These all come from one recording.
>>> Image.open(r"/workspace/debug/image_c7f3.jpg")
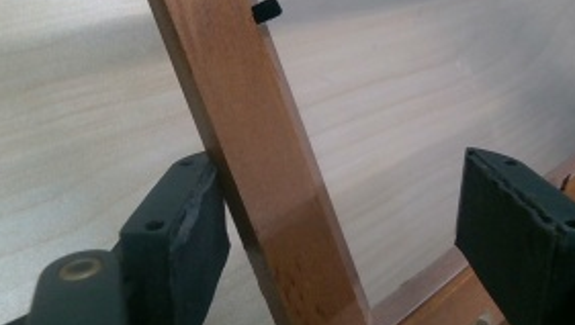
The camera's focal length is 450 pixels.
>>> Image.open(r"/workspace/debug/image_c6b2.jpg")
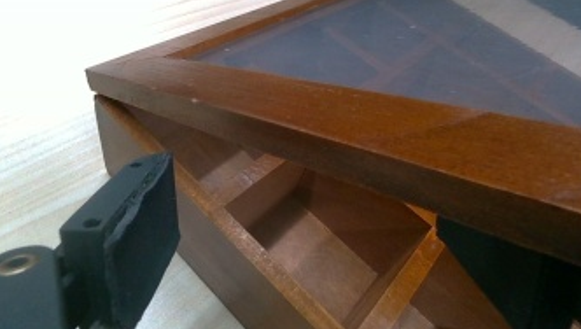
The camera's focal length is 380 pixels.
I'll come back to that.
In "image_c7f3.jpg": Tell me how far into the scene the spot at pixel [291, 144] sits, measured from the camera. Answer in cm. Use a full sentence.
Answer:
The camera is separated from the spot at pixel [291, 144] by 9 cm.
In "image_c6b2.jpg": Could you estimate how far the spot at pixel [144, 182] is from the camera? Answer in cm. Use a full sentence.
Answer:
The spot at pixel [144, 182] appears at a camera distance of 8 cm.
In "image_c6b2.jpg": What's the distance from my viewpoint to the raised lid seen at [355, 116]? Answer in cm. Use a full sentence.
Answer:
The raised lid seen at [355, 116] has a depth from the camera of 8 cm.
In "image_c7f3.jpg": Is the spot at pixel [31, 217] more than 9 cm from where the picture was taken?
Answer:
Yes
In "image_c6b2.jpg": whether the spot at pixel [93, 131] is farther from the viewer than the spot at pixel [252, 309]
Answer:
Yes
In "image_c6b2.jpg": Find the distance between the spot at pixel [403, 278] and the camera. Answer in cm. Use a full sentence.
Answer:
The estimated depth of the spot at pixel [403, 278] from the camera is 13 cm.
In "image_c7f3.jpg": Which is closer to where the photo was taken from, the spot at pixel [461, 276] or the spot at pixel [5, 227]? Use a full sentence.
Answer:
Between the spot at pixel [5, 227] and the spot at pixel [461, 276], the nearer to the camera turns out to be the spot at pixel [461, 276].
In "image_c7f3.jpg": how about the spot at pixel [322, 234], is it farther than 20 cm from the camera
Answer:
No
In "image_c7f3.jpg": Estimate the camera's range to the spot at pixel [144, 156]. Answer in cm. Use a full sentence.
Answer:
Relative to the camera, the spot at pixel [144, 156] sits at a depth of 16 cm.
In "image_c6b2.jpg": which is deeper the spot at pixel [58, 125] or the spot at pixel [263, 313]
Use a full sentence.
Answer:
Out of the spot at pixel [58, 125] and the spot at pixel [263, 313], the one further from the camera is the spot at pixel [58, 125].
